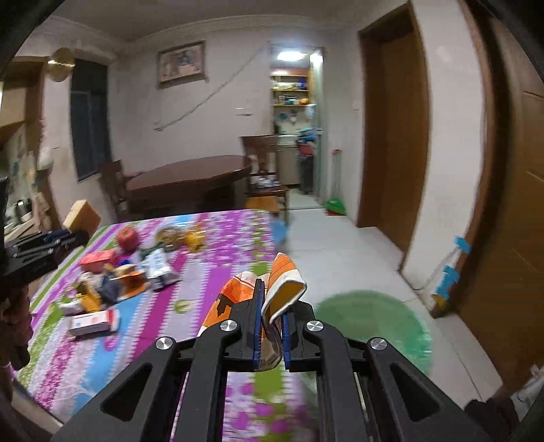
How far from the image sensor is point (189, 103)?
194.9 centimetres

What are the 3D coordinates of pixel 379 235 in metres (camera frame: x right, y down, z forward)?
(1.145, 0.044, 2.025)

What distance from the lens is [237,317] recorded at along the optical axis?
0.09 m

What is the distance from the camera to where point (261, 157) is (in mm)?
2296

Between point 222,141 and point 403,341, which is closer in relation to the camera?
point 403,341

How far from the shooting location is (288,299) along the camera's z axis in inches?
3.55

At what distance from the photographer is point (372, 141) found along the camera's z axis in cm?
177.9

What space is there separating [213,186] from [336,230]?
1.42 m

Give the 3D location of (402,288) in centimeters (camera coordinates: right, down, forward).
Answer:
(99.0, 42.9, 132.2)

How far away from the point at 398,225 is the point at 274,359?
207.3 cm

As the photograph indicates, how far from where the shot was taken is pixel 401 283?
1.37 metres

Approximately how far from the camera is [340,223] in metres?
2.33

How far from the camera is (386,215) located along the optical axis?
1964 mm

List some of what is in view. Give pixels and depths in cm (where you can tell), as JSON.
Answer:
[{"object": "white box", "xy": [92, 323]}, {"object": "dark dining table", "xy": [190, 177], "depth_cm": 133.1}, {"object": "red carton", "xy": [99, 260], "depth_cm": 41.8}, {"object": "red apple", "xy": [128, 238], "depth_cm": 50.4}]

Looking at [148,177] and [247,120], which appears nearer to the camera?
[148,177]

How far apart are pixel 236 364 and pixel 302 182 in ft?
10.93

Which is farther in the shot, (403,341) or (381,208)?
(381,208)

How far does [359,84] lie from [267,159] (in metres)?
1.37
